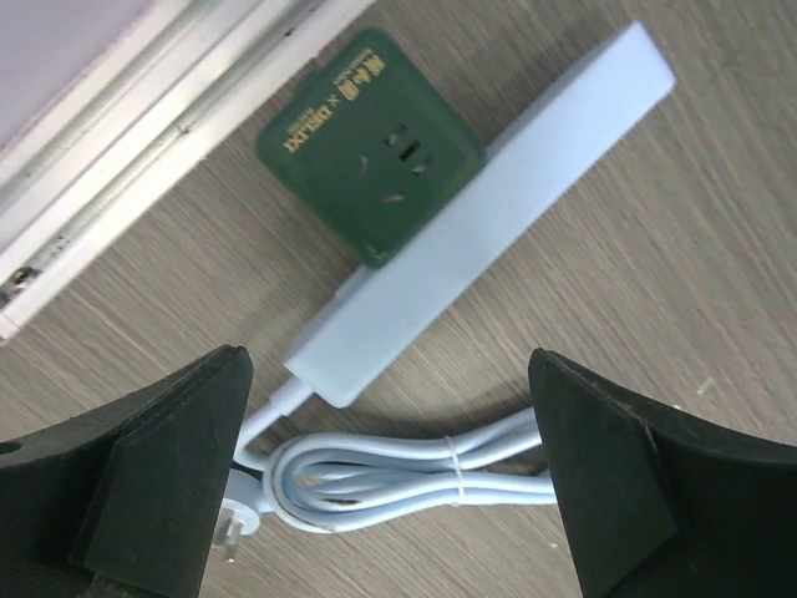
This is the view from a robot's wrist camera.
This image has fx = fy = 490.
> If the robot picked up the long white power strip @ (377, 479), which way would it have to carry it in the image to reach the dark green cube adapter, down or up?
up
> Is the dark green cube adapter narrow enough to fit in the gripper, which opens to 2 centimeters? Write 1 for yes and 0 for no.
0
